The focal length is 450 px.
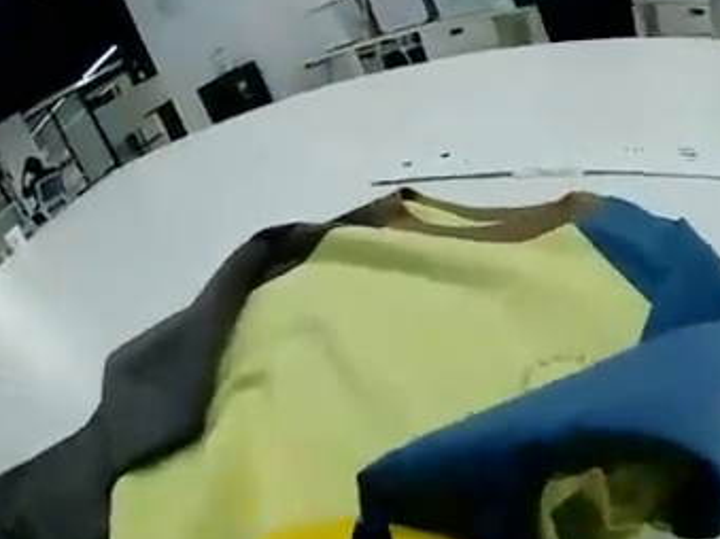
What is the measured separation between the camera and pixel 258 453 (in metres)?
0.163

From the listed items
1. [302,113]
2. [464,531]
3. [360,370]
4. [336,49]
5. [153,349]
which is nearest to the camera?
[464,531]

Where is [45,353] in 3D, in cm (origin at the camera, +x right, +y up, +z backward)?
(-31.5, -7.6, -36.2)

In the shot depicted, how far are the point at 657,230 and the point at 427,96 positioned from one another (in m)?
0.474

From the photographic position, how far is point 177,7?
238.2 centimetres

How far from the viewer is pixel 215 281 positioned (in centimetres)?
27.2

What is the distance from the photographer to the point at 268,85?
8.120 feet

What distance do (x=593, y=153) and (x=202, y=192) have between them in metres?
0.498

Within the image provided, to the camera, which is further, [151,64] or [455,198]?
[151,64]

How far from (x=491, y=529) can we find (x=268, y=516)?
9.2cm

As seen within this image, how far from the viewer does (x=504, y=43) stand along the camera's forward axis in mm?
1862

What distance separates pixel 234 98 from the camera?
2.417 meters

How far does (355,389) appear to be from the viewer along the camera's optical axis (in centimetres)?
18.1

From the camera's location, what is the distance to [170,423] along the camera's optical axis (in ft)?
0.590

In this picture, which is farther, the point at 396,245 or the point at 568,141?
the point at 568,141

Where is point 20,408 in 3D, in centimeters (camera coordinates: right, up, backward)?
(-29.7, -11.2, -29.3)

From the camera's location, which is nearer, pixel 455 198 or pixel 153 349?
pixel 153 349

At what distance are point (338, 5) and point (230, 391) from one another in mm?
2464

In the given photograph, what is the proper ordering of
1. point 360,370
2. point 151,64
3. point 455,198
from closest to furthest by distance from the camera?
point 360,370 < point 455,198 < point 151,64

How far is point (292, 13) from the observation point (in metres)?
2.538

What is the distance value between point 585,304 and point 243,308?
0.190 metres

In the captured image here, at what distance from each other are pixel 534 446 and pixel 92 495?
20.6 centimetres

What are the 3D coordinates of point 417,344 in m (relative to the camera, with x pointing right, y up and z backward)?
(0.025, -0.033, -0.191)
